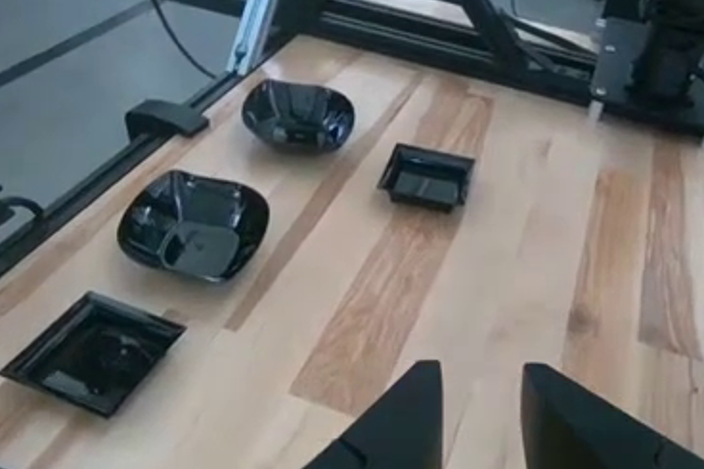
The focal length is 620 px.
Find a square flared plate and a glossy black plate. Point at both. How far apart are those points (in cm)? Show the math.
Square flared plate: at (88, 360), depth ~ 31.6 cm
Glossy black plate: at (297, 115), depth ~ 49.2 cm
Gap across the image ~ 18.6 cm
Depth gap = 49.2 - 31.6 = 17.6 cm
Straight-line distance = sqrt(gap across the image**2 + depth gap**2) = sqrt(18.6**2 + 17.6**2) = 25.6 cm
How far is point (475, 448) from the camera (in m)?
0.313
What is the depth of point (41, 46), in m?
2.165
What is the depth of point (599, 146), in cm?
54.5
